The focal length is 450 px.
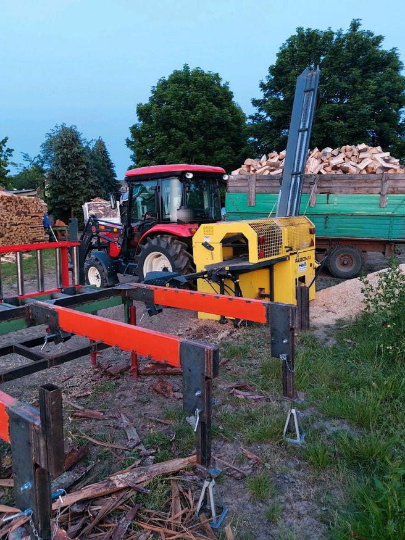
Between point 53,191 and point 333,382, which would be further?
point 53,191

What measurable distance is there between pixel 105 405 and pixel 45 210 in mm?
16000

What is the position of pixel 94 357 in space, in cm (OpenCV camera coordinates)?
(-119, 96, 496)

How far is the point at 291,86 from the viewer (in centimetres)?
2012

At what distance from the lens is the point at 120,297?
4404mm

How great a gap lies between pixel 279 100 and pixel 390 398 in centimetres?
1892

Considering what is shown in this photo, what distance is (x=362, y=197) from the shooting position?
9.53m

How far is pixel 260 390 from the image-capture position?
4217 millimetres

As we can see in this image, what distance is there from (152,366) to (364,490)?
8.75ft

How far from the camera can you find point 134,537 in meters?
2.45

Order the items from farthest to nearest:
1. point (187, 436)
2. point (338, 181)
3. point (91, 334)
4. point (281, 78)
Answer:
1. point (281, 78)
2. point (338, 181)
3. point (187, 436)
4. point (91, 334)

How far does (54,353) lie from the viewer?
217 inches

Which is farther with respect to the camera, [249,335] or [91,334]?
[249,335]

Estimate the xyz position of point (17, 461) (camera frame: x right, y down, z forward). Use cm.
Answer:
(-69, 72, 170)

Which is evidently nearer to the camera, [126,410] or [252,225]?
[126,410]

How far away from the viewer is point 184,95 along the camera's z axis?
987 inches

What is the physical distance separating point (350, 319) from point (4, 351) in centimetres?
440

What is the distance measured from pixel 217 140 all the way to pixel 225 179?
17.0 m

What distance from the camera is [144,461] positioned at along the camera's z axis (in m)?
3.14

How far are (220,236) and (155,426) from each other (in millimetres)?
3191

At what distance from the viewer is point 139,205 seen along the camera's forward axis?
8.00 meters

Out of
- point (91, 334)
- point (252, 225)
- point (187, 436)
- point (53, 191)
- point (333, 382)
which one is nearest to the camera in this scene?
point (91, 334)

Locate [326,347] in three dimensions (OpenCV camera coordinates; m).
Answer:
(1.42, 0.89, 5.23)
